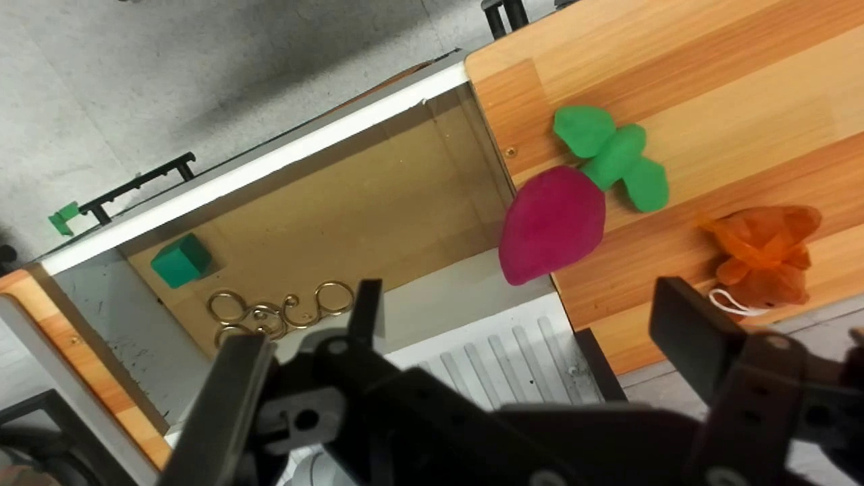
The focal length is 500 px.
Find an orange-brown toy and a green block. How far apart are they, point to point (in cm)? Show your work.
Orange-brown toy: at (760, 233), depth ≈ 27.7 cm
Green block: at (181, 260), depth ≈ 41.8 cm
Gap in the image plane ≈ 39.5 cm
Depth gap = 41.8 - 27.7 = 14.1 cm
Straight-line distance = √(gap in the image plane² + depth gap²) = √(39.5² + 14.1²) = 41.9 cm
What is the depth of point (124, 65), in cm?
84.9
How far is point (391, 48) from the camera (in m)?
0.824
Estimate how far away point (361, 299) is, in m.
0.141
